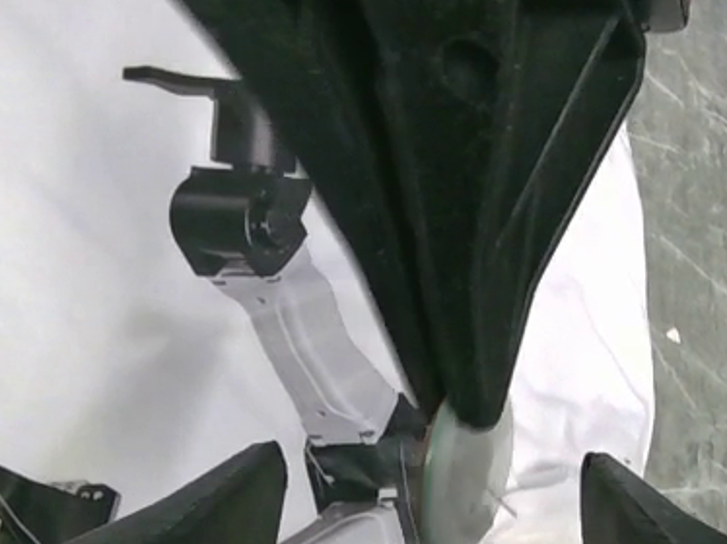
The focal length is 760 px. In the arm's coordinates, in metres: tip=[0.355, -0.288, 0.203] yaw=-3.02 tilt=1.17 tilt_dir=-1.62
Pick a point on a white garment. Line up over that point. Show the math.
White garment: pixel (32, 329)
Going straight down, the gripper lands at: (429, 468)
Gap right in the image ~ -0.102 m
Gap up in the image ~ 0.072 m
Image right, in the arm's axes = (cos(yaw), sin(yaw)) = (cos(-3.02), sin(-3.02)) = (-0.993, -0.121)
Image up, in the arm's axes = (-sin(yaw), cos(yaw)) = (0.121, -0.993)
Move = gap right * image right + gap up * image up = -0.102 * (-0.993, -0.121) + 0.072 * (0.121, -0.993) = (0.110, -0.059) m
Goal = tip + move = (0.355, -0.288) + (0.110, -0.059) = (0.465, -0.347) m
Length of the move = sqrt(0.110**2 + (-0.059)**2) = 0.125 m
Already lined up (within 0.02 m)? 0.125 >= 0.02, so no
